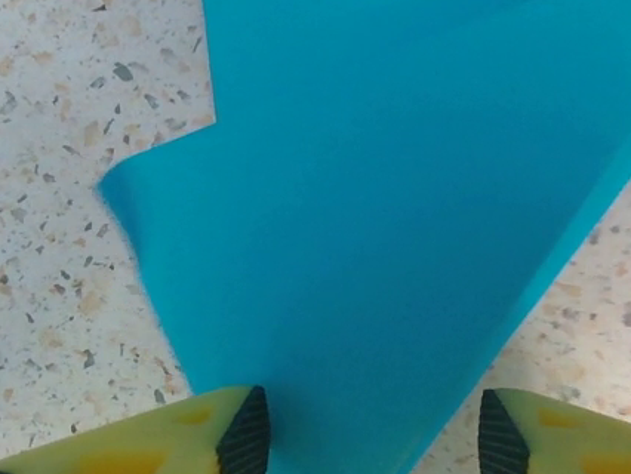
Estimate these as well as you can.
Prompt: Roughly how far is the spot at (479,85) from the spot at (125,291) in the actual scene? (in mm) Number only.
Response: 84

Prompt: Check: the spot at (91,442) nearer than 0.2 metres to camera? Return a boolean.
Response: True

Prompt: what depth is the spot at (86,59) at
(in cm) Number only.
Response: 12.8

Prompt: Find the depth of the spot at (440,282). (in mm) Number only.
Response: 112

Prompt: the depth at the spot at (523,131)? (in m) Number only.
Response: 0.110

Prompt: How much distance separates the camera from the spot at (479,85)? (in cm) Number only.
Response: 11.2

